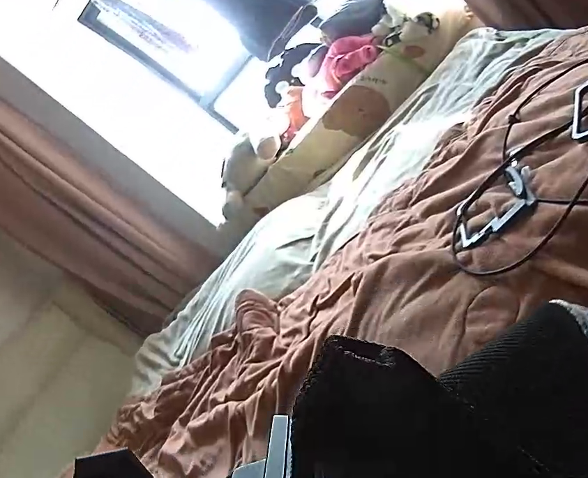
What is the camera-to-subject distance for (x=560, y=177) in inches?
14.17

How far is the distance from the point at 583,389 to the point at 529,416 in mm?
18

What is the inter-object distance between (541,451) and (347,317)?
0.461 m

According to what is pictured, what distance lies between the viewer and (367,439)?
10.8cm

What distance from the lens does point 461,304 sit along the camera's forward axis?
1.340 ft

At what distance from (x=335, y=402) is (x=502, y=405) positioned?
5.2cm

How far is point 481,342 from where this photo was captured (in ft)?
1.183

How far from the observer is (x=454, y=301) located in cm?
41.9

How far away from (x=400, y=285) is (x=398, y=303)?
2.5cm

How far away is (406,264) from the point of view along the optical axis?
525 mm

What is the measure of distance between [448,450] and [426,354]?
12.72 inches

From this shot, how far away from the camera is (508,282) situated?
36.6 cm

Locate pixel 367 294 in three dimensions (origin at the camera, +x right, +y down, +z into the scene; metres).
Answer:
(0.094, 0.071, 0.555)

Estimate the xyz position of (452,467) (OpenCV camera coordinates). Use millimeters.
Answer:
(45, 63, 105)

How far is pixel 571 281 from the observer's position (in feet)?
0.975

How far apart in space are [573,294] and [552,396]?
23.8cm

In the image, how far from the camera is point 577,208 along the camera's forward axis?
0.318m

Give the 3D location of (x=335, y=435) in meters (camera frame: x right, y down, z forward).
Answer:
(0.011, 0.052, 0.108)
